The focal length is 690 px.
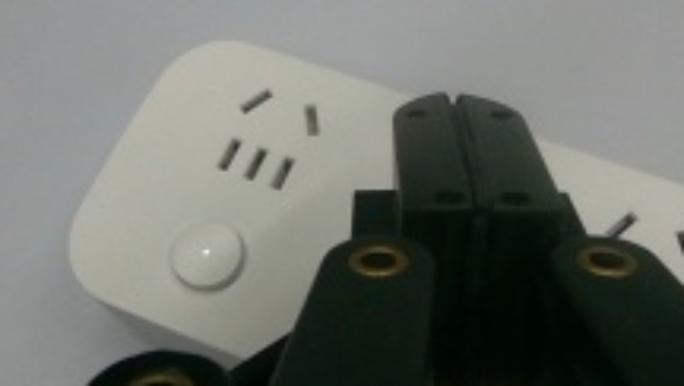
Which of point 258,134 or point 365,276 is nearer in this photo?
point 365,276

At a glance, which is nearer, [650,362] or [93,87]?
[650,362]

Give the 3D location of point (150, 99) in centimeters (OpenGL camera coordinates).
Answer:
(-4.4, 2.2, -16.2)

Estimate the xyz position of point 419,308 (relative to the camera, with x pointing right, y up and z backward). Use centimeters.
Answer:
(0.8, -1.1, -6.8)

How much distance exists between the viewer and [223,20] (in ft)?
0.689

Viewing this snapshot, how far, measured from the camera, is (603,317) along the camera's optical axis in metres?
0.066

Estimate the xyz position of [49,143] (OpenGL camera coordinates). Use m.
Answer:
(-0.080, 0.014, -0.197)

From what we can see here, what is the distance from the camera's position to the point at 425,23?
0.666 feet

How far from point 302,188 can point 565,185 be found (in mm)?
57

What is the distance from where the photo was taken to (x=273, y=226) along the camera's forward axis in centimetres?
14.7

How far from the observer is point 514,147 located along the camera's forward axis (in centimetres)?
9.5

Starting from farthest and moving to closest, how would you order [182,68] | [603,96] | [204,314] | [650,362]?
1. [603,96]
2. [182,68]
3. [204,314]
4. [650,362]

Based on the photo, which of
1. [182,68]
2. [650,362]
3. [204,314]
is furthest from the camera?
[182,68]

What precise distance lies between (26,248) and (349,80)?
0.310 feet

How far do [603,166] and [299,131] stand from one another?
0.222 feet

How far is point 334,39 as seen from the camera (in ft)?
0.668

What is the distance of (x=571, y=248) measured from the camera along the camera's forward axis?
7.7cm

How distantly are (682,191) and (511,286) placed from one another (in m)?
0.079

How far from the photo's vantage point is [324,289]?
0.236 ft

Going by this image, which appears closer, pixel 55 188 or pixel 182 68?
pixel 182 68

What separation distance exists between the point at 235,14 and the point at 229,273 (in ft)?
0.323

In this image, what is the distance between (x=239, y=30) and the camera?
0.682 feet

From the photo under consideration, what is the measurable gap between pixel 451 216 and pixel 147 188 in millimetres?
90
